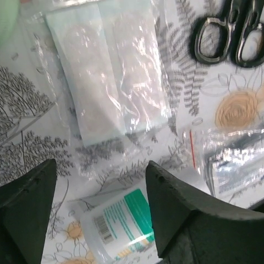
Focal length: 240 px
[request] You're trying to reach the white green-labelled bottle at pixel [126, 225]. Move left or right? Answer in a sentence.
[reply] To bring the tool in line with the white green-labelled bottle at pixel [126, 225], nudge it right.
